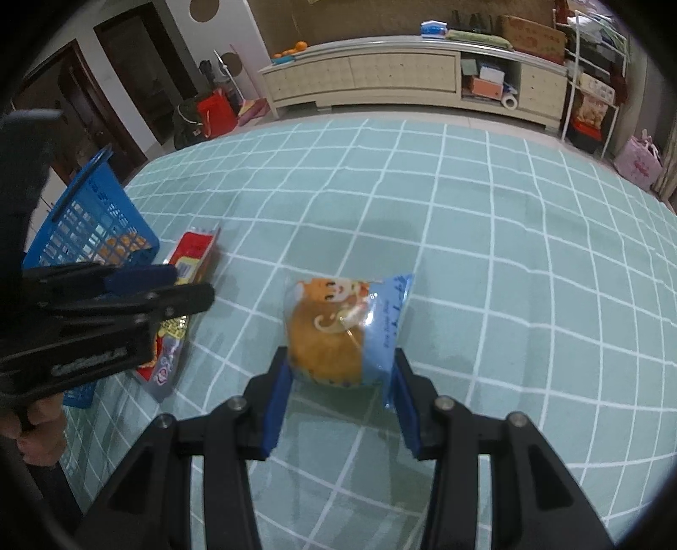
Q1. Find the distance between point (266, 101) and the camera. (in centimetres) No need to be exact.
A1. 148 centimetres.

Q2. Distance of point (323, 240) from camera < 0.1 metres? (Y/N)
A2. N.

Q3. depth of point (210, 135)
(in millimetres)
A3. 1389 millimetres.

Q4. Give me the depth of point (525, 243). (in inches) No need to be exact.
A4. 5 inches.

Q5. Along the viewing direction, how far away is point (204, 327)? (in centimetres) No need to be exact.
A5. 16 centimetres.

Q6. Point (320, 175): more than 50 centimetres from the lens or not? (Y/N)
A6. N.

